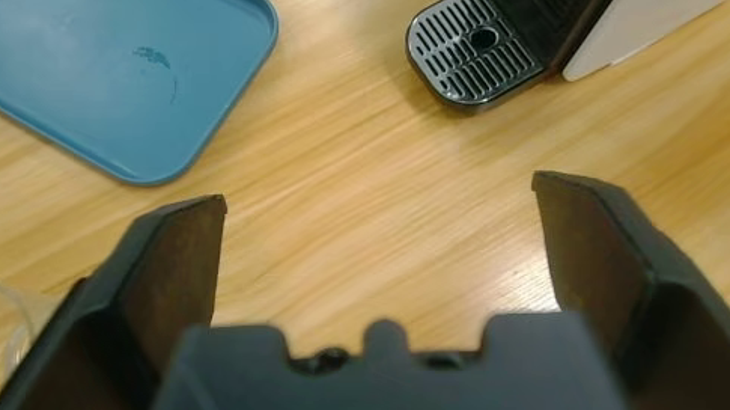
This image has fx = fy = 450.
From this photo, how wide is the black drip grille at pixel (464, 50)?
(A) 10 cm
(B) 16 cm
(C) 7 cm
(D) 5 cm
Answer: (C) 7 cm
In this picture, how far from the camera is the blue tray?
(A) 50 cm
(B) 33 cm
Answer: (B) 33 cm
